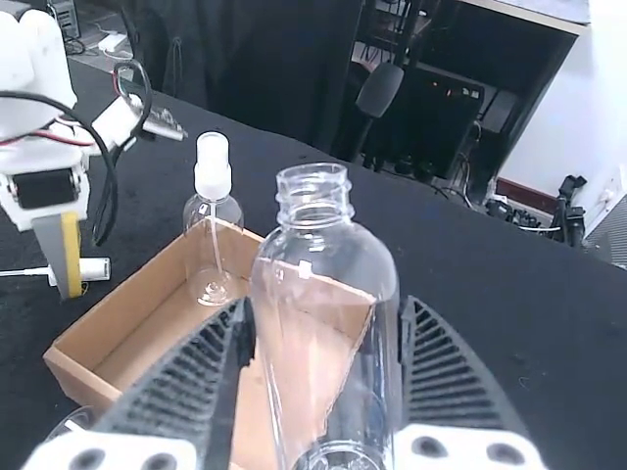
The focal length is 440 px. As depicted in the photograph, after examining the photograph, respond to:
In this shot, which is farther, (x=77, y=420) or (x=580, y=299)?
(x=580, y=299)

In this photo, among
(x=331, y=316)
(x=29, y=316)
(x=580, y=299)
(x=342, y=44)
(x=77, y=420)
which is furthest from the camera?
(x=342, y=44)

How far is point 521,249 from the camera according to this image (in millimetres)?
426

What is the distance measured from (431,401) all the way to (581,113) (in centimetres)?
165.1

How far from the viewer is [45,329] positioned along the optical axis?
11.77 inches

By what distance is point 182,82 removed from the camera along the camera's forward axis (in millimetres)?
736

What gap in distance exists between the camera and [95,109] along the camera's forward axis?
496mm

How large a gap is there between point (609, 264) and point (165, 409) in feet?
1.541

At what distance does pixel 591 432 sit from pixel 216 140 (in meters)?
0.324

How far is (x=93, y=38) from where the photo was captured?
2053mm

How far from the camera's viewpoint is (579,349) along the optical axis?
1.176ft

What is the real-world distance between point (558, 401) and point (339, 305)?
0.292m

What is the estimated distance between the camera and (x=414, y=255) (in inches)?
15.69

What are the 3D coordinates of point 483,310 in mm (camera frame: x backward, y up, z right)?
(-369, -67, 146)

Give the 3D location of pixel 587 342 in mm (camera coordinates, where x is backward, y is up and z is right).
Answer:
(-364, -92, 229)

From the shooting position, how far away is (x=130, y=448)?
7.4cm

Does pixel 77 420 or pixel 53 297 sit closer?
pixel 77 420
